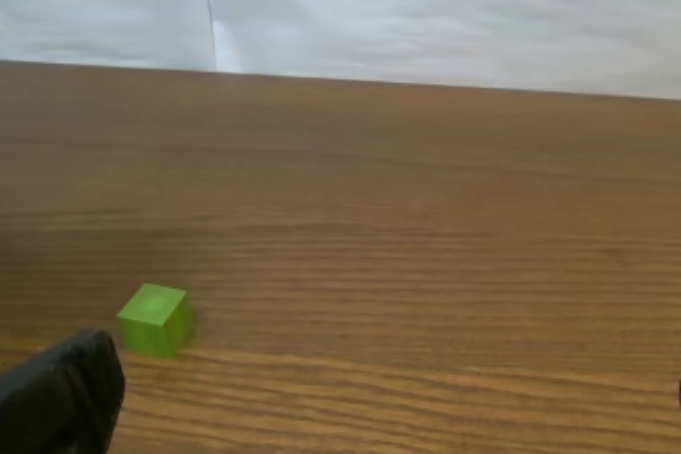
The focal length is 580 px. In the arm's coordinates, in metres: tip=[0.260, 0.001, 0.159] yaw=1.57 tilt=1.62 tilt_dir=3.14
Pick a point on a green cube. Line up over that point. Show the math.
Green cube: pixel (157, 315)
Going straight down, the gripper lands: below the image
Gap right in the image: about -0.132 m
Gap up in the image: about 0.143 m
Image right, in the arm's axes = (cos(yaw), sin(yaw)) = (cos(1.57), sin(1.57)) = (0.001, 1.000)
Image up, in the arm's axes = (-sin(yaw), cos(yaw)) = (-1.000, 0.001)
Move = gap right * image right + gap up * image up = -0.132 * (0.001, 1.000) + 0.143 * (-1.000, 0.001) = (-0.143, -0.132) m
New position = tip + move = (0.260, 0.001) + (-0.143, -0.132) = (0.117, -0.131) m
Distance to move = sqrt((-0.143)^2 + (-0.132)^2) = 0.195 m
Already lined up (within 0.02 m)? 0.195 >= 0.02, so no
